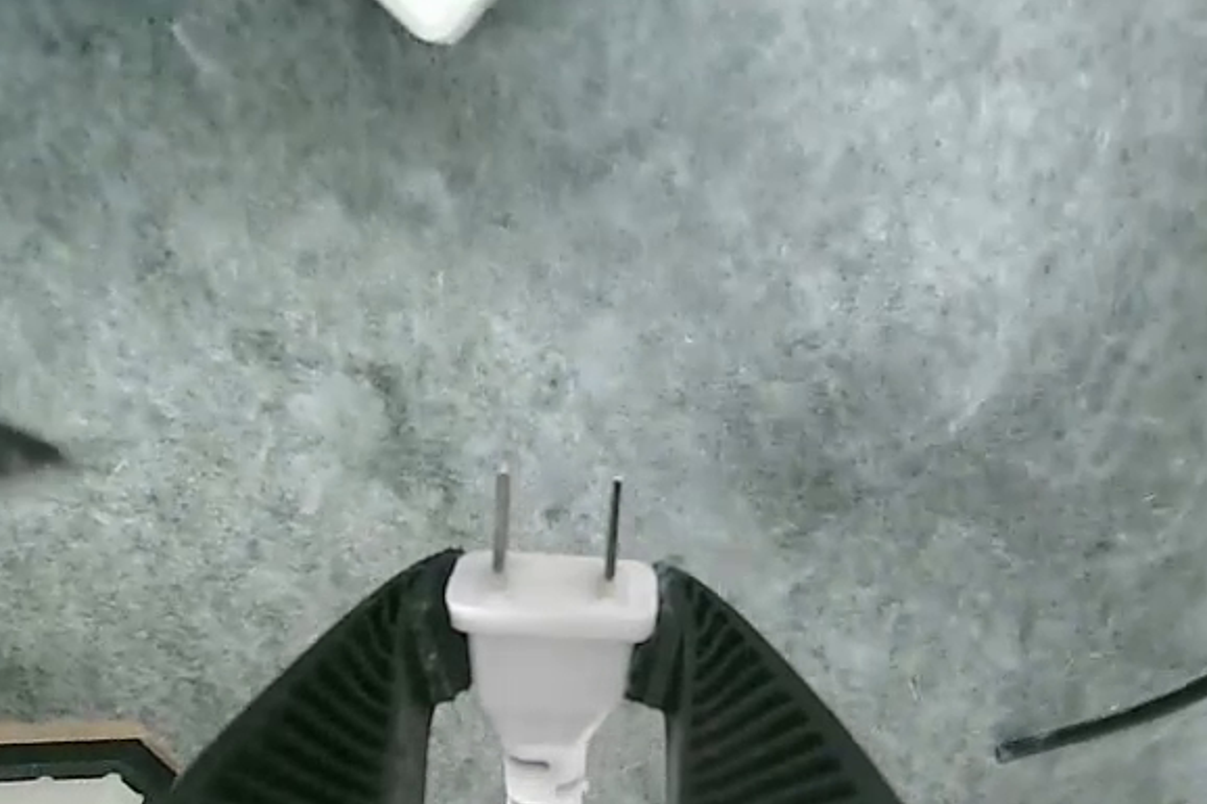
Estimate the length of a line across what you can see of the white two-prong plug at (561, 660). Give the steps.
Actual size ≈ 2.2 cm
Endpoints: (452, 619), (626, 685)
Apparent size = √((626 - 452)² + (685 - 619)²) = 186 px
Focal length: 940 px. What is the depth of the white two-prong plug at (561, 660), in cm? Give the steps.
Distance from the camera = focal length · actual size / apparent size = 940 · 2.2 / 186 = 11.1 cm
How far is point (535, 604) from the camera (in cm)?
11.1
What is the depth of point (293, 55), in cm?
15.7
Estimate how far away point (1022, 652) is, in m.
0.208
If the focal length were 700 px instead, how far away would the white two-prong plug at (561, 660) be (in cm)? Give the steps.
Distance from the camera = focal length · actual size / apparent size = 700 · 2.2 / 186 = 8.3 cm
